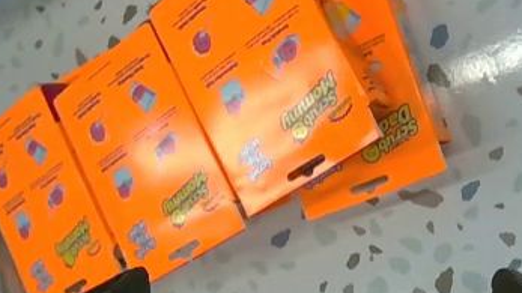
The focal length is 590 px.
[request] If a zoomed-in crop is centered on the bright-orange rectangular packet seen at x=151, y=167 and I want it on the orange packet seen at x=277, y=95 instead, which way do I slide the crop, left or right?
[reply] Right.
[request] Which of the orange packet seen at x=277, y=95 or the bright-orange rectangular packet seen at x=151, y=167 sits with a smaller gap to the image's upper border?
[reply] The orange packet.
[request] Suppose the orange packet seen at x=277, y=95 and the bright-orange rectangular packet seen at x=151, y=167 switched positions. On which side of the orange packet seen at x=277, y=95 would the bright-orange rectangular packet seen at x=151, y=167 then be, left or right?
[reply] Right.
